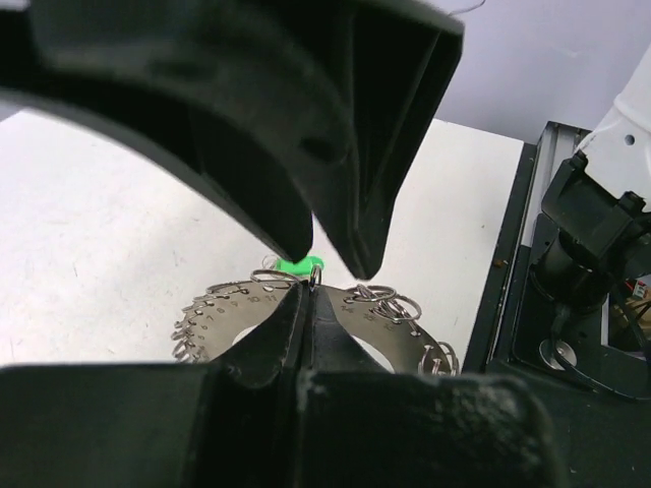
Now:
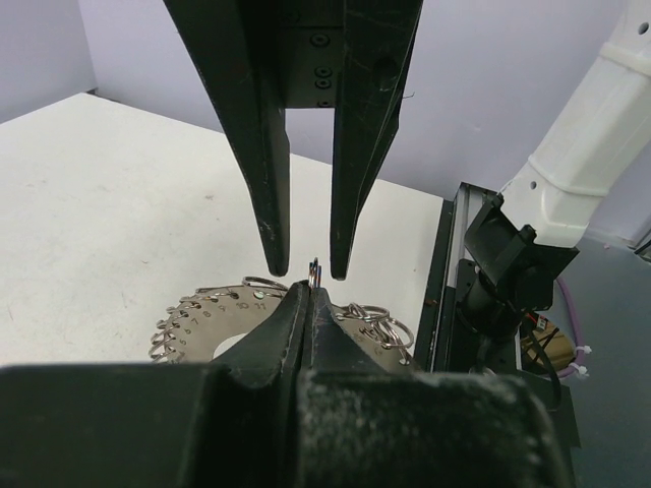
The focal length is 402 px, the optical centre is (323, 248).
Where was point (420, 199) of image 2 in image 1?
[493, 144]
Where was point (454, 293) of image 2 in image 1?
[528, 253]
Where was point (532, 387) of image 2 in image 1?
[619, 367]
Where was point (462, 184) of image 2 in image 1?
[549, 124]
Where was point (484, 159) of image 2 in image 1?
[580, 91]
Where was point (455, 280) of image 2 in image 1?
[531, 238]
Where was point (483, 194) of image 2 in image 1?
[576, 135]
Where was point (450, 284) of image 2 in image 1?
[525, 242]
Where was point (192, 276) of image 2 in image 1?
[241, 232]
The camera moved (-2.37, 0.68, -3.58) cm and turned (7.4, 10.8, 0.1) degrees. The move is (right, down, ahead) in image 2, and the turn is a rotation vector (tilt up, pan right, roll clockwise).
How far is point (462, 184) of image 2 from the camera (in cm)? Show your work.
In image 1: (549, 124)
Lens distortion: small
Without the rotation = (549, 124) rotated by (-7.4, -10.8, -0.1) degrees = (453, 186)
Disparity in x = 453 - 462 = -9 px, too small to triangulate
Estimated depth ≈ 67.9 cm
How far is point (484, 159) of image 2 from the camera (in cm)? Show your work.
In image 1: (580, 91)
Lens distortion: small
Without the rotation = (580, 91) rotated by (-7.4, -10.8, -0.1) degrees = (476, 159)
Disparity in x = 476 - 484 = -8 px, too small to triangulate
Estimated depth ≈ 64.1 cm
